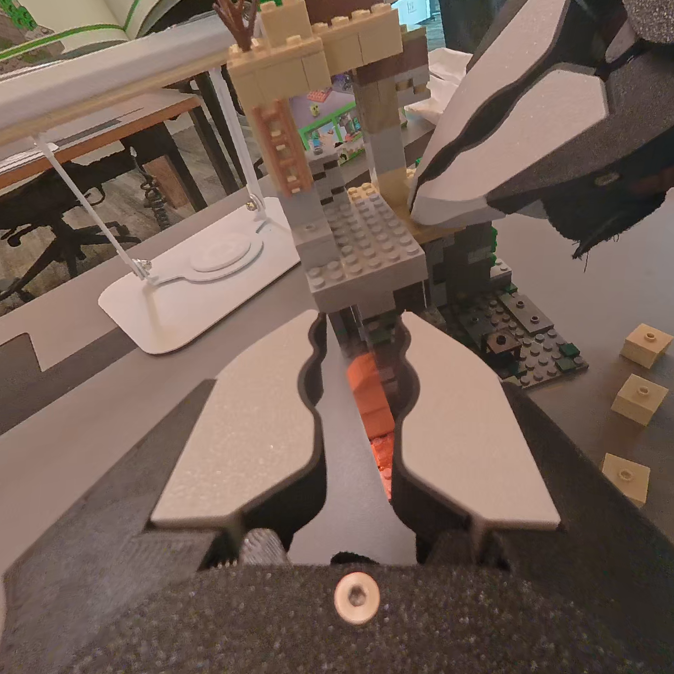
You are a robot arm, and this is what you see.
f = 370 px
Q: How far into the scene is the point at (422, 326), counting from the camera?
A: 114 mm
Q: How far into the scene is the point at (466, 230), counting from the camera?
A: 217 mm
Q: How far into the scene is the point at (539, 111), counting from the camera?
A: 111 mm
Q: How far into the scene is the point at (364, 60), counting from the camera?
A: 143 mm
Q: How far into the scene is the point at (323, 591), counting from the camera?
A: 49 mm
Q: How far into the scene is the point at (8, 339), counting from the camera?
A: 385 mm
